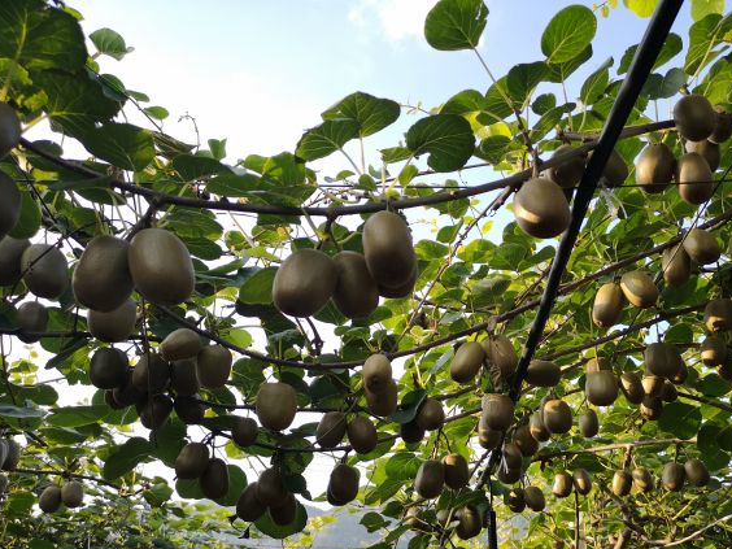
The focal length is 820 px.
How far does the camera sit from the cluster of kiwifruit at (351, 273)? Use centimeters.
The cluster of kiwifruit at (351, 273) sits about 75.5 cm away.

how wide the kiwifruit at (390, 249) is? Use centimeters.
roughly 4.2 cm

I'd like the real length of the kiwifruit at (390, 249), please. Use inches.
Maybe 2.7 in.

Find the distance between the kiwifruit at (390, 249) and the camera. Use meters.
Roughly 0.719 m.

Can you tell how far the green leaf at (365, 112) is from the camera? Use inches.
30.6 in or so.

